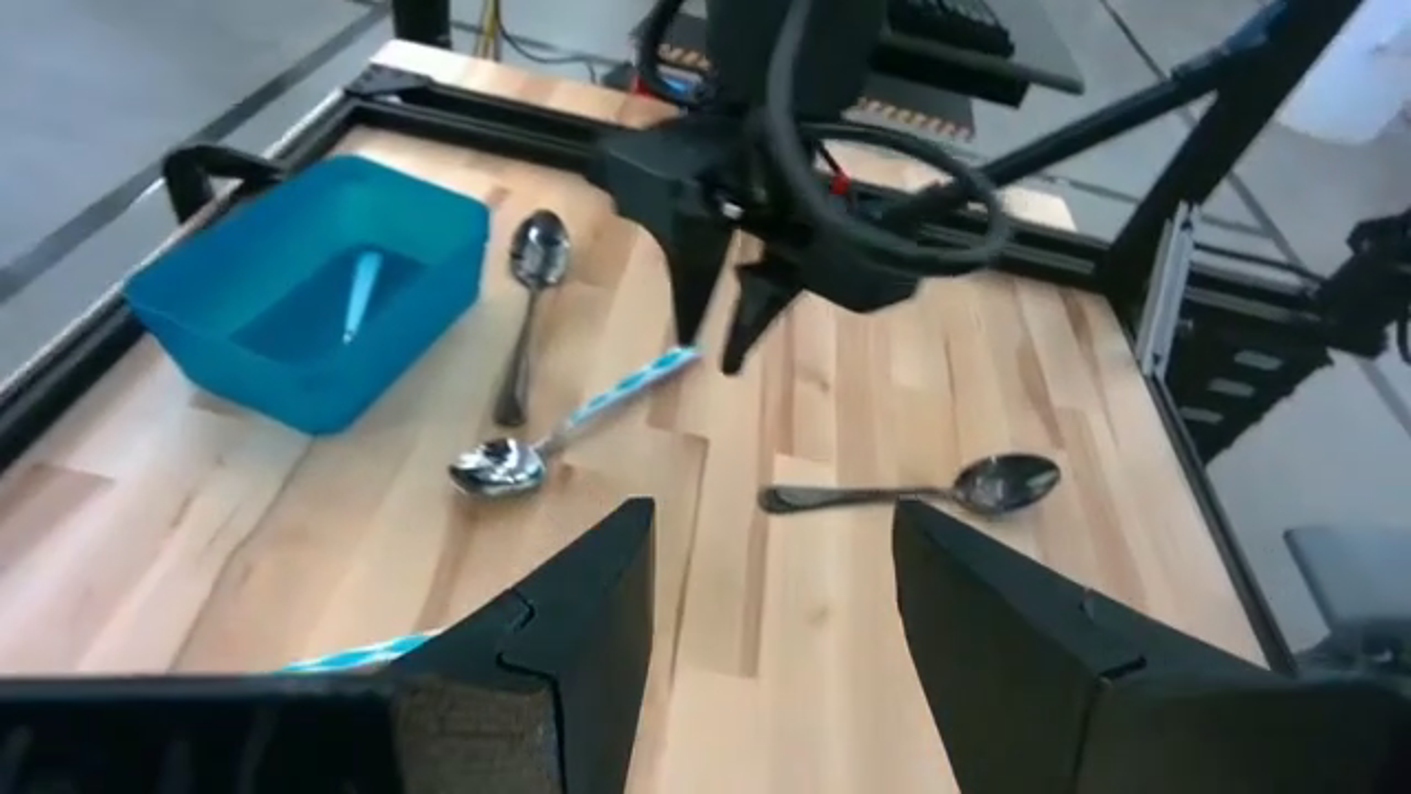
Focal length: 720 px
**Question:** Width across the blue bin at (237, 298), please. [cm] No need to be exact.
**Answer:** About 19 centimetres.

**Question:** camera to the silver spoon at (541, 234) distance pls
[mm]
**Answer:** About 535 millimetres.

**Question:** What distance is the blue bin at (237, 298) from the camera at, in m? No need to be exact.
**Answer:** About 0.45 metres.

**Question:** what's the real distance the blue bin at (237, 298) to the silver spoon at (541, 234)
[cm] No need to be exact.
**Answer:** About 20 centimetres.

